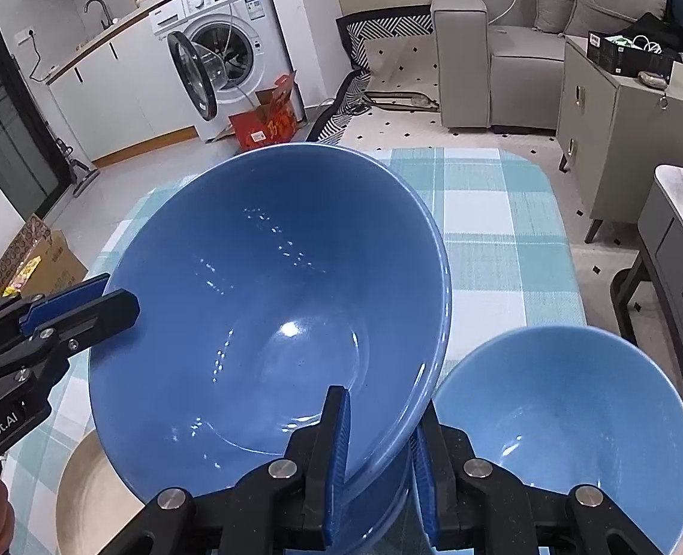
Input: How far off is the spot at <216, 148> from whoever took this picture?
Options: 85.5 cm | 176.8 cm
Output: 176.8 cm
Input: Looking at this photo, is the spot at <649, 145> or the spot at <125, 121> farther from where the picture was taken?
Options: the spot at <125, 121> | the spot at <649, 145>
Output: the spot at <125, 121>
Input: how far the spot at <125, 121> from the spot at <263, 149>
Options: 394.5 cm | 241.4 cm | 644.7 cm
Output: 241.4 cm
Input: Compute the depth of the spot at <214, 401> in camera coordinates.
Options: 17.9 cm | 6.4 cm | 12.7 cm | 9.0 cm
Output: 17.9 cm
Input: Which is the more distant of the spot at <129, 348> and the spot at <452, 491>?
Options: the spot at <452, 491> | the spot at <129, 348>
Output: the spot at <129, 348>
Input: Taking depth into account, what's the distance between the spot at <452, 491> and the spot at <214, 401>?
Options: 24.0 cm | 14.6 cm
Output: 14.6 cm
